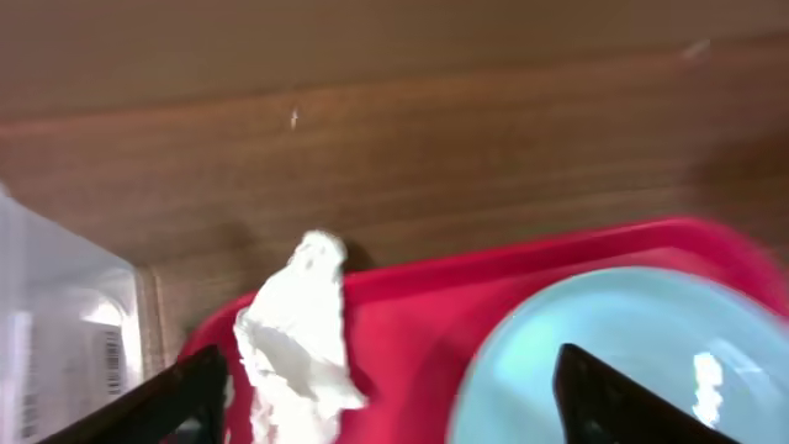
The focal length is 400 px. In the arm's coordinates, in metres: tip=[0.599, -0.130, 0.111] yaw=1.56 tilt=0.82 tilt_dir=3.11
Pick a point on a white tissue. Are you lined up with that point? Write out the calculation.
White tissue: at (289, 326)
Going straight down, the gripper lands at: (389, 371)
Gap right in the image ≈ -0.046 m
Gap up in the image ≈ 0.019 m
Image right, in the arm's axes = (cos(yaw), sin(yaw)) = (cos(1.56), sin(1.56)) = (0.011, 1.000)
Image up, in the arm's axes = (-sin(yaw), cos(yaw)) = (-1.000, 0.011)
Move = gap right * image right + gap up * image up = -0.046 * (0.011, 1.000) + 0.019 * (-1.000, 0.011) = (-0.020, -0.046) m
Target = tip + move = (0.599, -0.130) + (-0.020, -0.046) = (0.579, -0.176) m
Distance to move = sqrt((-0.020)^2 + (-0.046)^2) = 0.050 m
Lined up (within 0.02 m)? 0.050 >= 0.02, so no
